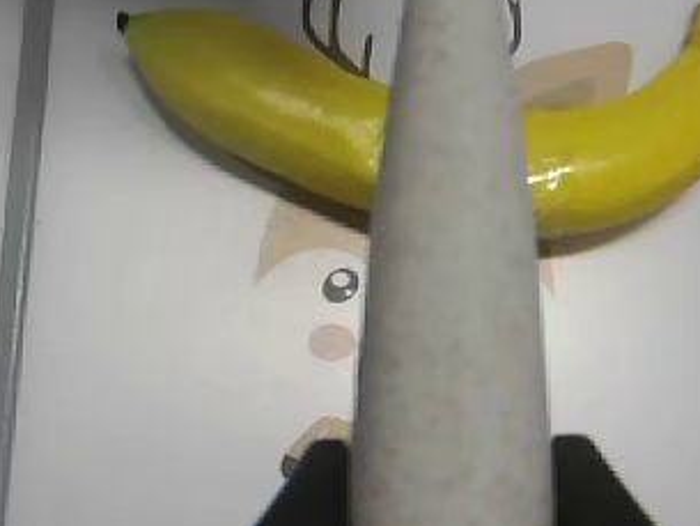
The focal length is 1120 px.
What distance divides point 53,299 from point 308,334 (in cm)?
7.3

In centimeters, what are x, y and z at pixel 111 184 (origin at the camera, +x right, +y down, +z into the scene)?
(-7.0, -2.3, 34.5)

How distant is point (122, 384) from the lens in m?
0.329

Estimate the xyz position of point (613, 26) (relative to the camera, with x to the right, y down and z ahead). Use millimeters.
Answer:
(87, -78, 367)

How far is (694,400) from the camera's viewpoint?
335 mm

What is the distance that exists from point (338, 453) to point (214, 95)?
0.738 ft

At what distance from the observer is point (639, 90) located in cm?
34.5

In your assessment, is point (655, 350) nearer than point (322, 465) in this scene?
No

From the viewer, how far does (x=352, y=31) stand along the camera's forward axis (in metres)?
0.362

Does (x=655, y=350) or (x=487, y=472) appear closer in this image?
(x=487, y=472)

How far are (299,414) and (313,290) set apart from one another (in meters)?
0.037

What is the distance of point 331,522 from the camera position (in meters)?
0.098

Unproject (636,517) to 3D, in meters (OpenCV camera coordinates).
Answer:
(0.025, 0.022, 0.096)

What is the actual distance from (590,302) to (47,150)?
0.556 feet

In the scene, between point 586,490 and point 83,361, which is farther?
point 83,361

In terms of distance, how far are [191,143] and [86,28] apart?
0.049 metres

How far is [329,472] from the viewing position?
10.8 centimetres

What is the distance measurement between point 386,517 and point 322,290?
0.245 meters

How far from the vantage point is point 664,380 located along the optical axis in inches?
13.22

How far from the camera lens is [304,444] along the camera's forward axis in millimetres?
326

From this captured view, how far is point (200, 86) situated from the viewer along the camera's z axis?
326 millimetres
